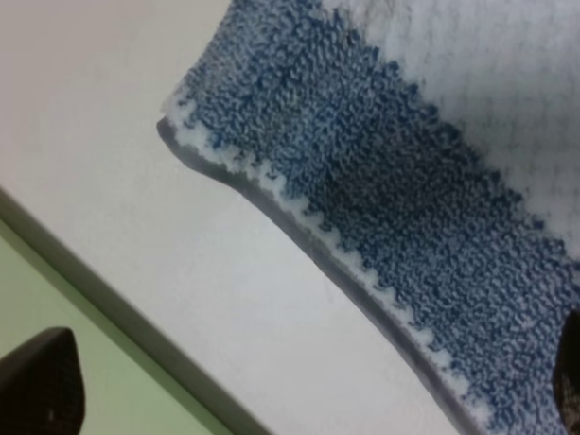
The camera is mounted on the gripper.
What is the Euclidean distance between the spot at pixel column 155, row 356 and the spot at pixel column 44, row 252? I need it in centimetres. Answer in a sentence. Between the spot at pixel column 155, row 356 and the spot at pixel column 44, row 252, the distance is 7.6 centimetres.
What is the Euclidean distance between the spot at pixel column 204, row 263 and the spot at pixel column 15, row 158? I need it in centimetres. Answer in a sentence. Between the spot at pixel column 204, row 263 and the spot at pixel column 15, row 158, the distance is 11.0 centimetres.
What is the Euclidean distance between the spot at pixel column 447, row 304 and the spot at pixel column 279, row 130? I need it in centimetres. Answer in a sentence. Between the spot at pixel column 447, row 304 and the spot at pixel column 279, row 130, the distance is 7.7 centimetres.
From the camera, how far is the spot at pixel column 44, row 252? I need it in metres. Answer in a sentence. The z-distance from the camera to the spot at pixel column 44, row 252 is 0.283 metres.
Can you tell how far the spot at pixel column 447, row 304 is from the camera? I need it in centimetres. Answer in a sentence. Measured from the camera, the spot at pixel column 447, row 304 is 18.4 centimetres away.
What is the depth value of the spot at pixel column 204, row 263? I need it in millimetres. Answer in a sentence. The spot at pixel column 204, row 263 is at a depth of 250 millimetres.
